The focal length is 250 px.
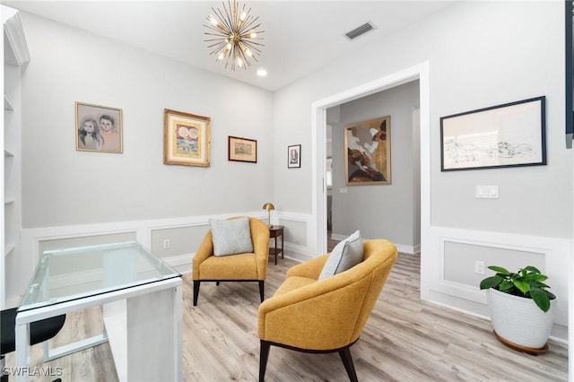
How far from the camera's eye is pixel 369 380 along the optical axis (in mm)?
1520

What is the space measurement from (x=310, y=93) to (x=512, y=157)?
2.58 m

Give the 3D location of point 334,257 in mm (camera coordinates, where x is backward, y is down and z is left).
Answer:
(-1618, 429, -302)

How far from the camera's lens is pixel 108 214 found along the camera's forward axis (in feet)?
9.54

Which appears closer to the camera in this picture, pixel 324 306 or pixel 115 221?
pixel 324 306

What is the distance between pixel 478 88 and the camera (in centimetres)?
225

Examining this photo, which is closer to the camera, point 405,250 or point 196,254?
point 196,254

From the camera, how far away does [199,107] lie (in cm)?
361

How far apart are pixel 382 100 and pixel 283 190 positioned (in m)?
2.50

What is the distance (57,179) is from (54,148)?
324 millimetres

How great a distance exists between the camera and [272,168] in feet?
14.6

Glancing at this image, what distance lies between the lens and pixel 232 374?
5.16ft

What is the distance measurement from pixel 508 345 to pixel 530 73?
2.08 metres

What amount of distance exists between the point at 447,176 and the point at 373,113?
2749 mm

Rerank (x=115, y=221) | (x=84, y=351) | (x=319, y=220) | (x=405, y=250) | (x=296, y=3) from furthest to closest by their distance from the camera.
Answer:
(x=405, y=250), (x=319, y=220), (x=115, y=221), (x=296, y=3), (x=84, y=351)

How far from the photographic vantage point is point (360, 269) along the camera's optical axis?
1.33 metres

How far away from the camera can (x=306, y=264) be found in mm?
2094

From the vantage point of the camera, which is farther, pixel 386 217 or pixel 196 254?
pixel 386 217

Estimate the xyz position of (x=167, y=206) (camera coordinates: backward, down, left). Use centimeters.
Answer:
(-333, 21, 158)

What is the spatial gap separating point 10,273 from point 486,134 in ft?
14.8

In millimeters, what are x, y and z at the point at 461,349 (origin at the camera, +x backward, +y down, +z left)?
(-1818, 1141, -1258)

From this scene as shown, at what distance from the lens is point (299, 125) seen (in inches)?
158

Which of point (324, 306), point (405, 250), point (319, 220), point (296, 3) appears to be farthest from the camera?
point (405, 250)
